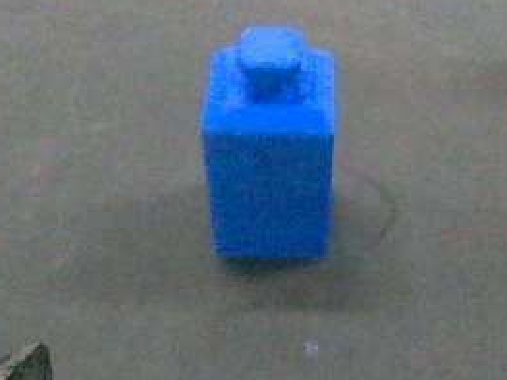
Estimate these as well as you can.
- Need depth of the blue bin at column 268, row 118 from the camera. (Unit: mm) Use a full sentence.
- The camera sees the blue bin at column 268, row 118 at a depth of 272mm.
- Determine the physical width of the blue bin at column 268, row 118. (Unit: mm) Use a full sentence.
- Width-wise, the blue bin at column 268, row 118 comes in at 45mm.
